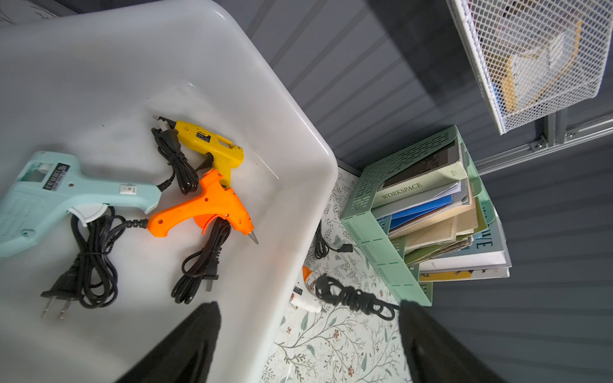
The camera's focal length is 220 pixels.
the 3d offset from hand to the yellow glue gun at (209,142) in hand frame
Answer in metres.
Left: 0.149 metres; up: 0.001 metres; forward: 0.266 metres
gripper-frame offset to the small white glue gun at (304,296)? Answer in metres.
Left: 0.003 metres; down: 0.242 metres; forward: 0.200 metres
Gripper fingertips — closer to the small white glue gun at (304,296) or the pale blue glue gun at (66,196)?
The pale blue glue gun
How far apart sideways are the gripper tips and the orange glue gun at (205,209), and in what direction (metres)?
Left: 0.136 metres
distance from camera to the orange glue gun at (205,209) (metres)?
Approx. 0.289 metres
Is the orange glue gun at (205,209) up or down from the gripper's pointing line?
Down
